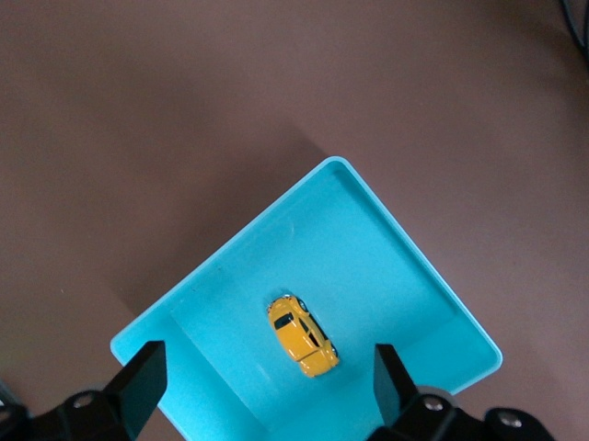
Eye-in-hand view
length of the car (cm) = 10
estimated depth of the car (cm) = 41
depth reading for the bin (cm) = 42
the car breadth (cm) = 5
